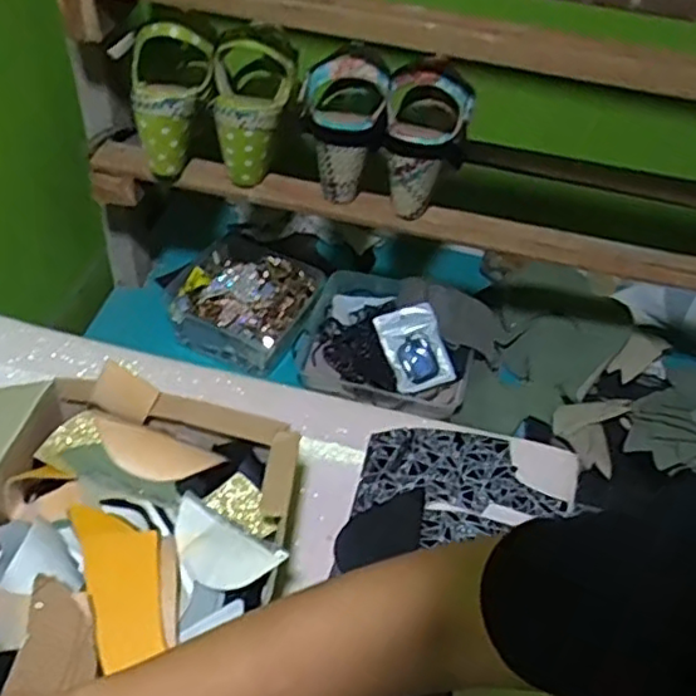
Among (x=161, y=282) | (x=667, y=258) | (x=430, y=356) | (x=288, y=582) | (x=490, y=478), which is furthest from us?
(x=161, y=282)

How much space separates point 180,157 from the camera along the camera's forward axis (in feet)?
2.385

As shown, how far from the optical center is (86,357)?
69.7cm

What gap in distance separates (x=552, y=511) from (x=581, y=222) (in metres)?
0.436

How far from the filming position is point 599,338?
924 mm

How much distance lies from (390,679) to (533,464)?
1.169 feet

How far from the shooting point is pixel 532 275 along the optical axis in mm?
1001

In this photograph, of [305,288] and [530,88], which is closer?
[530,88]

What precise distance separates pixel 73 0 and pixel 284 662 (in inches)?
22.45

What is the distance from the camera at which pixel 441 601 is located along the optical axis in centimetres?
34.6

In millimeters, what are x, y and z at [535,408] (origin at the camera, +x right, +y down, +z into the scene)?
(239, 77, 934)

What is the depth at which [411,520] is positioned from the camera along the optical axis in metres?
0.637

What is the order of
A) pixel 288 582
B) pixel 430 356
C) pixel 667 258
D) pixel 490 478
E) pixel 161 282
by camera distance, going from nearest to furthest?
pixel 288 582 < pixel 490 478 < pixel 667 258 < pixel 430 356 < pixel 161 282

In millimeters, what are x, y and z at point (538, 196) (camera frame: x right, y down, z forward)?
(233, -185, 899)

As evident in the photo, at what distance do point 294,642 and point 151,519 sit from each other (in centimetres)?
19.8

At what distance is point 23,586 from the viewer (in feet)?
1.507

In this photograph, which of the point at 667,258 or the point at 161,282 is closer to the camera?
the point at 667,258

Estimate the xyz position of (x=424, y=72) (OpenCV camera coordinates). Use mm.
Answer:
(69, -249, 662)

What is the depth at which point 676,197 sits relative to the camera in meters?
0.830

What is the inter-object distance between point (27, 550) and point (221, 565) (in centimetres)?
12.5

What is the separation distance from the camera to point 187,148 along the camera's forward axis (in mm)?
736

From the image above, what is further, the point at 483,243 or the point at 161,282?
the point at 161,282

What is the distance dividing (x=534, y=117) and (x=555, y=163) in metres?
0.069
